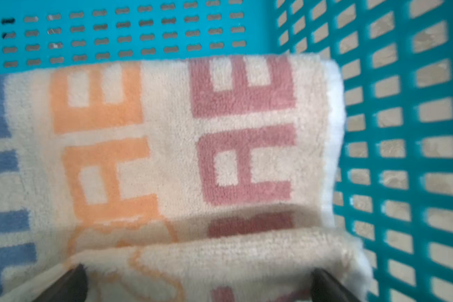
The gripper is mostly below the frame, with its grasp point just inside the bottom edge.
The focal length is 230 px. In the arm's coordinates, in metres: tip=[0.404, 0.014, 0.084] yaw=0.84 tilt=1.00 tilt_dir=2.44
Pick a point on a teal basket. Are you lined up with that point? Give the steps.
Teal basket: pixel (223, 1)
Spot straight below the gripper: (198, 287)
Offset right in the picture ≈ 0.020 m
Offset up in the picture ≈ 0.165 m
Picture right, in the arm's axes = (cos(yaw), sin(yaw)) = (cos(0.84), sin(0.84)) = (0.667, 0.745)
Picture up, in the arm's axes = (-sin(yaw), cos(yaw)) = (-0.745, 0.667)
Move = offset right × picture right + offset up × picture up = 0.020 × (0.667, 0.745) + 0.165 × (-0.745, 0.667) = (-0.110, 0.125) m
Target = tip + move = (0.404, 0.014) + (-0.110, 0.125) = (0.294, 0.139) m
Length of the move = √((-0.110)² + 0.125²) = 0.167 m
Lined up (within 0.02 m)? 0.167 ≥ 0.02, so no
